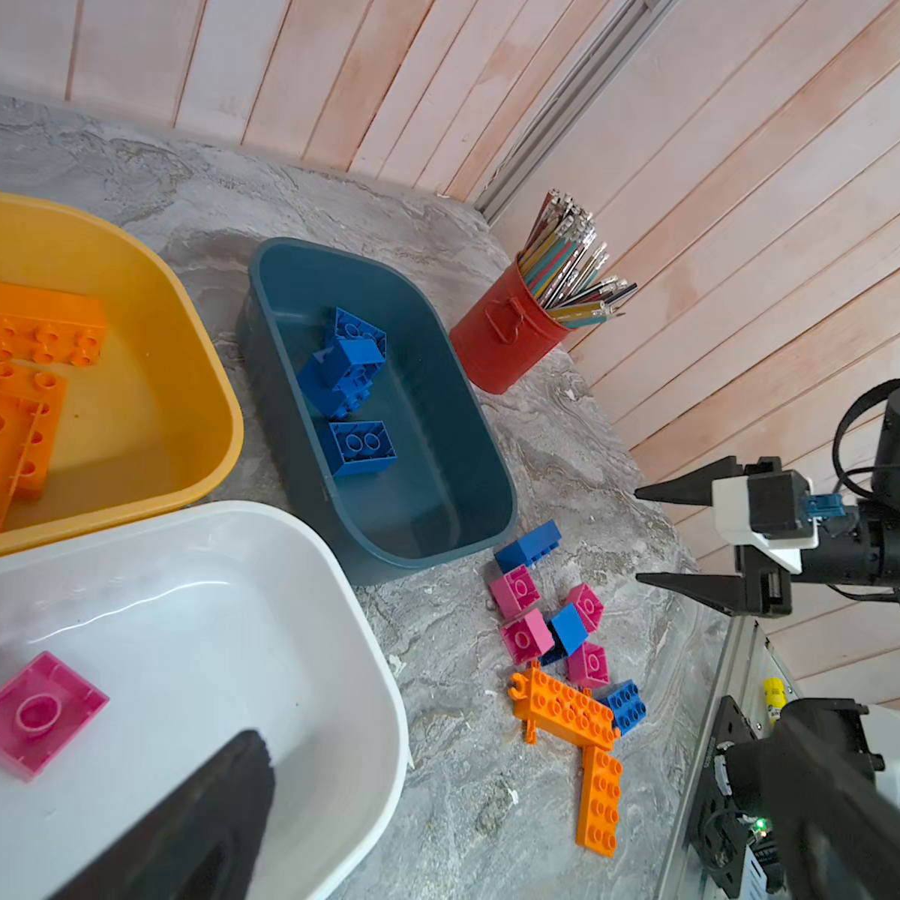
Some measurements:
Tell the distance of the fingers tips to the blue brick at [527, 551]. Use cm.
around 34.9 cm
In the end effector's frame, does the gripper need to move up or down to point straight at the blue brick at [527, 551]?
down
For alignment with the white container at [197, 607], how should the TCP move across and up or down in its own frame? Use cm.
left 16.7 cm / down 9.8 cm
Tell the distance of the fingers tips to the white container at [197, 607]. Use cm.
around 24.5 cm
